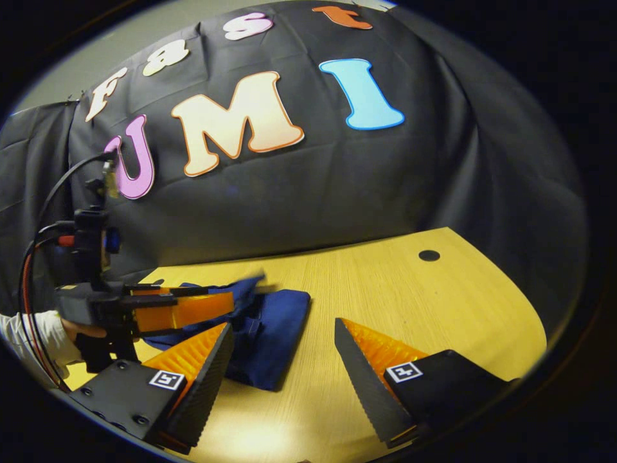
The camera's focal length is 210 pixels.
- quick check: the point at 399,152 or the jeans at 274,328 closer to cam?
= jeans at 274,328
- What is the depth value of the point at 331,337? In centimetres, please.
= 28.9
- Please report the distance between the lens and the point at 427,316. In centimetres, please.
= 27.2
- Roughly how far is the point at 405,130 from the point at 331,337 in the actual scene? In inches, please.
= 22.3
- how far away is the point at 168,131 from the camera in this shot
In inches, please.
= 18.0
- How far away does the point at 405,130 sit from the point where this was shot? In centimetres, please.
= 44.5
